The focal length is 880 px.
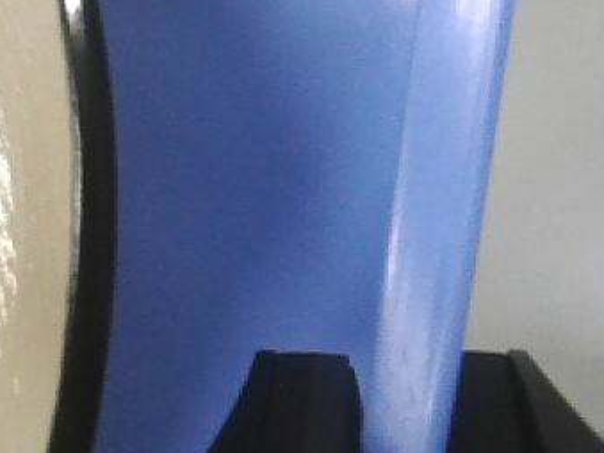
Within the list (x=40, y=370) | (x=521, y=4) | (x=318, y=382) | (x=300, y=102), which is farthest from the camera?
(x=521, y=4)

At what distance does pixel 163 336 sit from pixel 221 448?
0.099 metres

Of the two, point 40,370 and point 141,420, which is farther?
point 141,420

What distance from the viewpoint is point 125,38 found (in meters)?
0.197

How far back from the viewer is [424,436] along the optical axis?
0.097 meters

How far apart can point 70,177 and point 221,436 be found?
5.0cm

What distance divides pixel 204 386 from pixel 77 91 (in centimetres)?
9.9

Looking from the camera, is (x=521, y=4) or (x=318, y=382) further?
(x=521, y=4)

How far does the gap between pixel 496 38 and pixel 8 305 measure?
90 mm

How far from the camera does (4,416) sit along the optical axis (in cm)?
14.7

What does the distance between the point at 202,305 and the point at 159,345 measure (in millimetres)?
13

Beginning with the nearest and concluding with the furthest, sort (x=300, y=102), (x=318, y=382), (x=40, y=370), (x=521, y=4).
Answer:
(x=318, y=382)
(x=40, y=370)
(x=300, y=102)
(x=521, y=4)

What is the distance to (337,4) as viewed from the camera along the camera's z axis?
0.163m

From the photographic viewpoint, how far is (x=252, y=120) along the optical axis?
178 millimetres

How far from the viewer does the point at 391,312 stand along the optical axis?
10.9cm

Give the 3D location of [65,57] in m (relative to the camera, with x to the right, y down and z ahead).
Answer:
(-0.027, -0.019, 0.104)

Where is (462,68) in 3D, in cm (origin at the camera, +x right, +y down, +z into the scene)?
(2.0, -2.0, 11.0)

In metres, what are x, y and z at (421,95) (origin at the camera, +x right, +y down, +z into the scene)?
(0.016, -0.017, 0.115)

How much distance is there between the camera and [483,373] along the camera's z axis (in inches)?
4.16

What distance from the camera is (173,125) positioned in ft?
0.626

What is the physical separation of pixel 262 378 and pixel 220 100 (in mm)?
88

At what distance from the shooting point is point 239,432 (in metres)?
0.096

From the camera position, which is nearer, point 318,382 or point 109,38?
point 318,382
